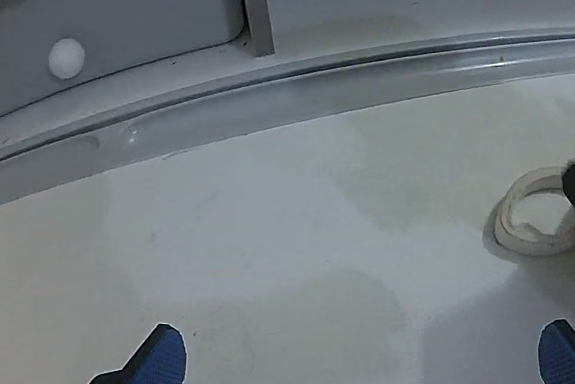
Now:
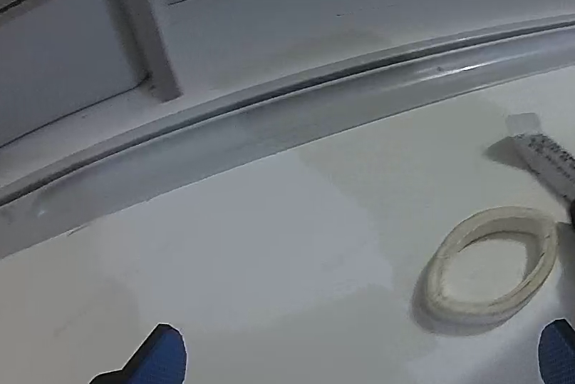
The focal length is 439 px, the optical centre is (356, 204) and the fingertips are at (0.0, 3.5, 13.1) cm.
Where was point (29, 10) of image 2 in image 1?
out of view
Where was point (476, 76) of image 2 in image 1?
[521, 69]
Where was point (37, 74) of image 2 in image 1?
[139, 17]
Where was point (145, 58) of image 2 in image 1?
[247, 17]
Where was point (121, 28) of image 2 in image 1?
out of view
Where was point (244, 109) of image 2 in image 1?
[329, 71]
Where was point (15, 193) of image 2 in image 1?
[90, 126]
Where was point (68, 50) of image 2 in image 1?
out of view
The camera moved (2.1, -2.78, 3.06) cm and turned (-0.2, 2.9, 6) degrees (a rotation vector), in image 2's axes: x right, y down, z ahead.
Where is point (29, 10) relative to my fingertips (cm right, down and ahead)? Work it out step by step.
Same point in image 1: out of view, so can't triangulate
Depth ≈ 15.6 cm
Right of the camera ≈ -16.2 cm
Down from the camera ≈ -9.6 cm
From the fingertips = (right, down, depth) - fingertips = (-16.2, -9.6, 15.6) - (0.0, 3.5, 13.1) = (-16.2, -13.1, 2.5) cm
Between the fingers? no
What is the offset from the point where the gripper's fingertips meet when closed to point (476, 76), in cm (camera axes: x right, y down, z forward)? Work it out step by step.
Same point in image 1: (521, 69)
Lens distortion: too large to triangulate
Depth ≈ 22.9 cm
Right of the camera ≈ 6.6 cm
Down from the camera ≈ -7.1 cm
From the fingertips = (right, down, depth) - fingertips = (6.6, -7.1, 22.9) - (0.0, 3.5, 13.1) = (6.6, -10.6, 9.8) cm
Between the fingers? no
